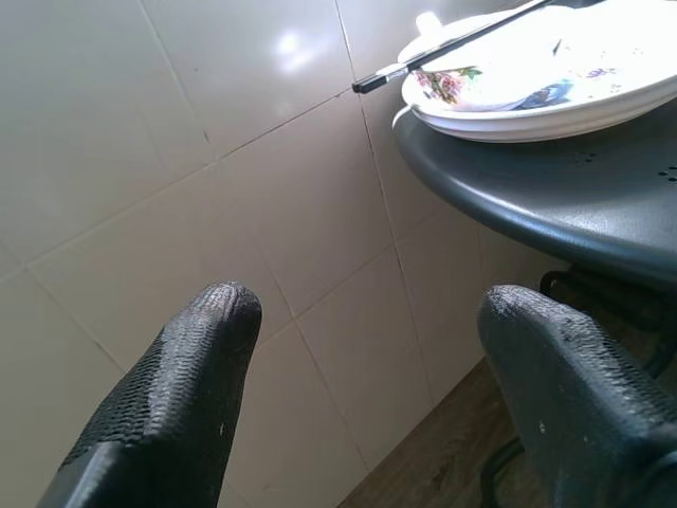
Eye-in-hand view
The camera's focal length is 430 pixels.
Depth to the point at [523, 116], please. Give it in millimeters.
~286mm
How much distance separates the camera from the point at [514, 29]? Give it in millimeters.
~386mm
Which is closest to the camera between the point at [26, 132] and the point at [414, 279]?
the point at [26, 132]
